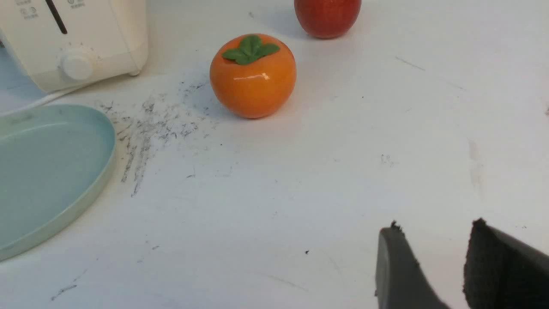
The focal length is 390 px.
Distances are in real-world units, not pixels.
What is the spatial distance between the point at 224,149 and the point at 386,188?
0.15 meters

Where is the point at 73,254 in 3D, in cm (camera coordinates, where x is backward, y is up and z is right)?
(-28.6, -6.8, -15.3)

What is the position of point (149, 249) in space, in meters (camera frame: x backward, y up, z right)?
(-0.280, -0.063, -0.095)

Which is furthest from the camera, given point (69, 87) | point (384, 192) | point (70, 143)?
point (69, 87)

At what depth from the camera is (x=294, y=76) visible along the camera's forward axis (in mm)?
365

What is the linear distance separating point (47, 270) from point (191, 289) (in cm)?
11.1

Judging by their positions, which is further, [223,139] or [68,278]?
[223,139]

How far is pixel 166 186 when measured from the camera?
32.6cm

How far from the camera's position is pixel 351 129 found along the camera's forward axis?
1.146 ft

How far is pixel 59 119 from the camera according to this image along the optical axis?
406mm

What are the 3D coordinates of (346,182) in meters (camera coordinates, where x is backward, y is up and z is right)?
(-0.303, -0.016, 0.050)

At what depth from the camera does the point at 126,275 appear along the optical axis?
10.50 inches

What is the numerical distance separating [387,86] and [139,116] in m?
0.26

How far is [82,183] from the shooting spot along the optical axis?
0.34 m

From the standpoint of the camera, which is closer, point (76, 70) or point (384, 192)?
point (384, 192)

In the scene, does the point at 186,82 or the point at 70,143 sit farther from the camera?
the point at 186,82

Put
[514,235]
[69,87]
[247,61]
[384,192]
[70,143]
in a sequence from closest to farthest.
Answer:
1. [514,235]
2. [384,192]
3. [247,61]
4. [70,143]
5. [69,87]

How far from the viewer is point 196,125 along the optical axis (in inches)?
15.13

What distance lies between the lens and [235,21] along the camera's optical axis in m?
0.56

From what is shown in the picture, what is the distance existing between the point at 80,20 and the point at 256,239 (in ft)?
0.95

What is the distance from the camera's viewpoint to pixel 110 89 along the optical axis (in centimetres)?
45.9

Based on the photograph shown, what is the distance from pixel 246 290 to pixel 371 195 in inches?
4.49

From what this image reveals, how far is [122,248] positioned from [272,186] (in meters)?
0.12
